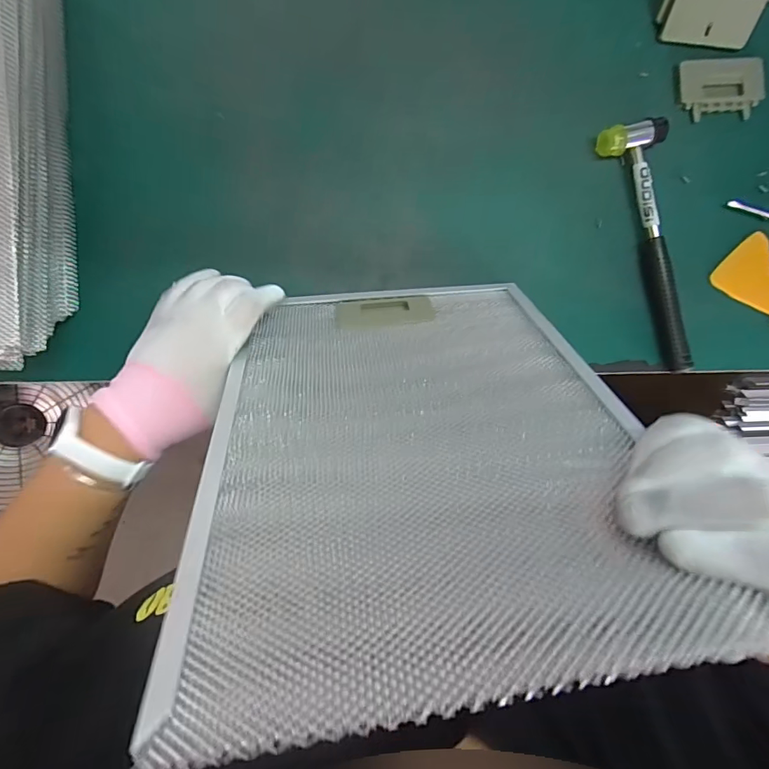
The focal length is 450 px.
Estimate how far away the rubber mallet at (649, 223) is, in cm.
43.8
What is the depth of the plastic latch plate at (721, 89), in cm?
44.3
